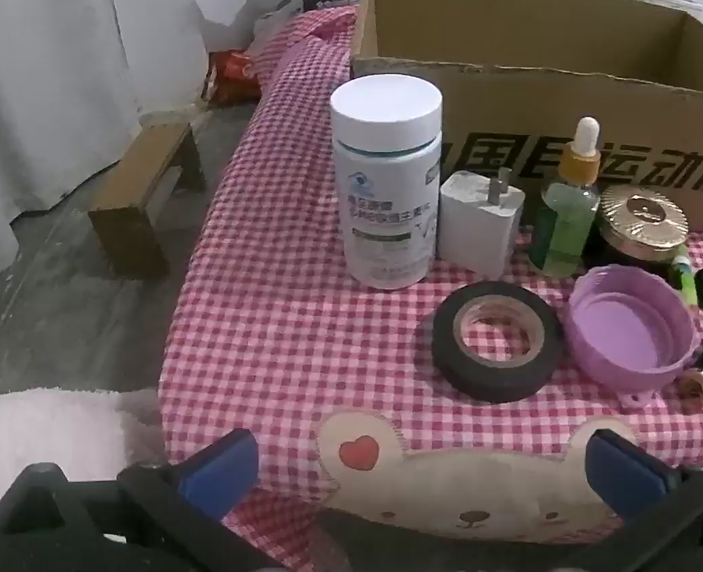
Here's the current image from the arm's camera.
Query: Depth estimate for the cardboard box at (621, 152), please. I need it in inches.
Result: It's about 10.4 inches away.
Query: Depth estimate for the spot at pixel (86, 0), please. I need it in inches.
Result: It's about 40.8 inches away.
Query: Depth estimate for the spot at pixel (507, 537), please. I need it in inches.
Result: It's about 9.5 inches away.
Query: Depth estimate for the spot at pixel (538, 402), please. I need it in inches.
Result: It's about 9.0 inches away.
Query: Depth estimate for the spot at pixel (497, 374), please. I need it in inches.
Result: It's about 8.9 inches away.
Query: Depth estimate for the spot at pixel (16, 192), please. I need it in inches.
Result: It's about 43.5 inches away.
